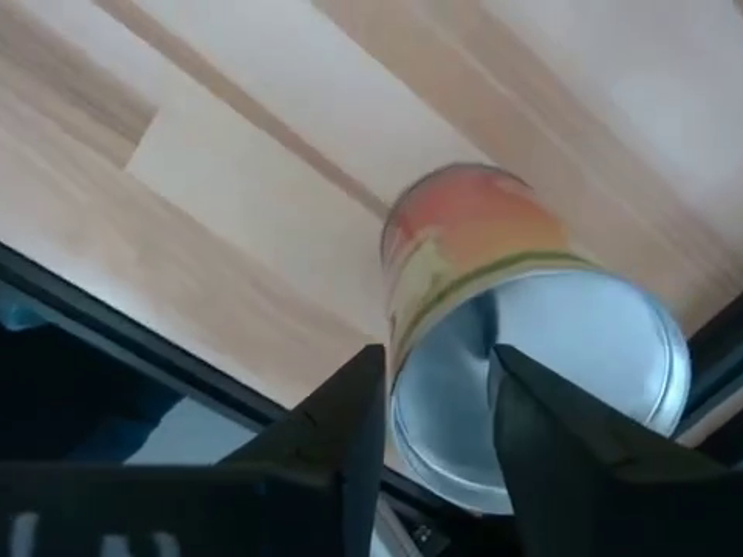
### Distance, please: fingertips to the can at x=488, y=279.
Roughly 2.2cm.

